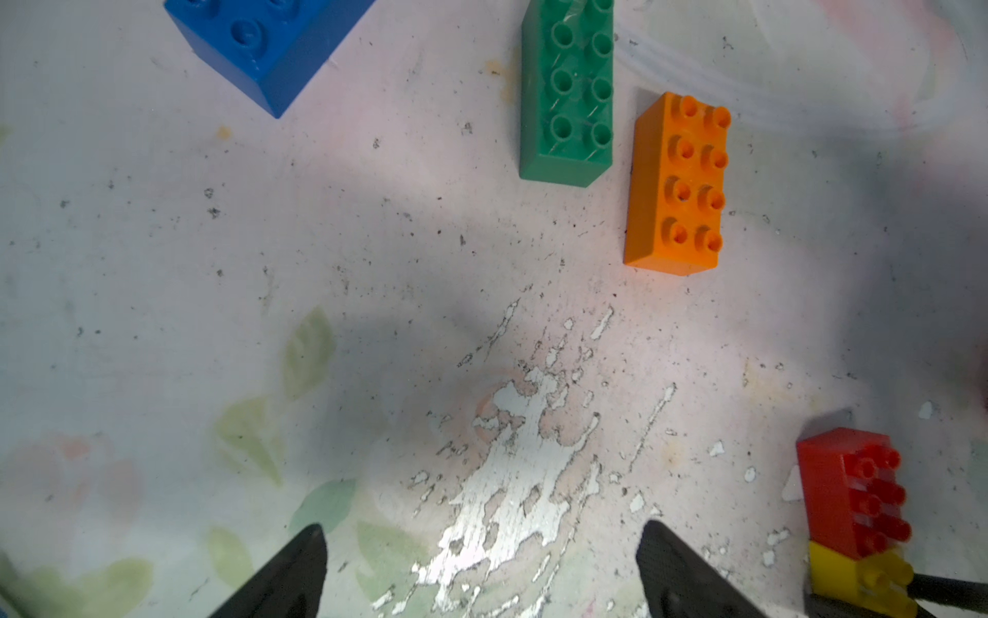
the green brick at (567, 29) less than 310 millimetres from the end effector fingertips Yes
In the wrist camera's image, what's the vertical gap between the orange brick at (674, 241) and the gripper's pointing direction? Roughly is fine. Use a full sentence. In the gripper's frame, the orange brick at (674, 241) sits relative to its pointing line, up or down, at 56 millimetres up.
What vertical jog, in the tool frame, puts the fingertips in line with the blue brick at (265, 41)? Roughly is fine. Use a full sentence. Aligning the fingers with the blue brick at (265, 41), as seen in the wrist camera, takes a vertical move of 115 millimetres up.
For alignment with the blue brick at (265, 41), would you move the gripper left or right? Use a full sentence. Relative to the gripper, the blue brick at (265, 41) is on the left.
What's the left-right separation from the fingertips to the orange brick at (674, 241)? Roughly is fine. Use a full sentence. Taken left-right from the claw, the orange brick at (674, 241) is located 75 millimetres to the right.
